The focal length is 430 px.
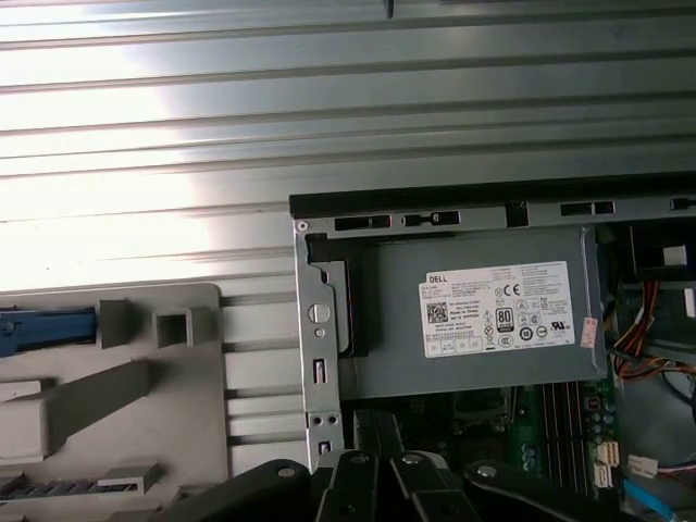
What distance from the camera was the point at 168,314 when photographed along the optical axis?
1.073ft

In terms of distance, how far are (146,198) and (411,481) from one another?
1.154ft

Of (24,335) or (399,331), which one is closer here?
(399,331)

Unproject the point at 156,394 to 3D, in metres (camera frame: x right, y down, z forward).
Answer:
(-0.162, 0.108, 0.361)

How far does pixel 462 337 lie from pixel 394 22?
31.0cm

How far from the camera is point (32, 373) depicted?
357mm

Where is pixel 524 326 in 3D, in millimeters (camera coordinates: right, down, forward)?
(89, 30, 217)

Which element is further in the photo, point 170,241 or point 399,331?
point 170,241

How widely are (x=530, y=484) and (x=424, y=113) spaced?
1.123ft

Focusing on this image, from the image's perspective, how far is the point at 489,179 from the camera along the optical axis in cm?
38.3

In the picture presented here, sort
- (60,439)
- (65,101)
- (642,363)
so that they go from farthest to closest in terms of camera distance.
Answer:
(65,101) → (642,363) → (60,439)

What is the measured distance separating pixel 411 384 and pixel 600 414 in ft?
0.782

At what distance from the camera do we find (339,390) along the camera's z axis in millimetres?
202

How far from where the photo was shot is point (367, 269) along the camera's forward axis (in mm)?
215

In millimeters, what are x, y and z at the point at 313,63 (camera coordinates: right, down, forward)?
(-31, -182, 384)

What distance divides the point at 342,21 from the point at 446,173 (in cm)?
16.8

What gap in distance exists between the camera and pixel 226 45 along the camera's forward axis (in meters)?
0.383

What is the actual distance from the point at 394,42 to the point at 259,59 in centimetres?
12.2

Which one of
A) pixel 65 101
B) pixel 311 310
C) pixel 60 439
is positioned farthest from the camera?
pixel 65 101

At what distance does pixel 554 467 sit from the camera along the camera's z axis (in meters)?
0.350

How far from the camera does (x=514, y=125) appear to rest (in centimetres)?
38.6

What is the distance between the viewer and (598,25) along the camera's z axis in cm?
39.2
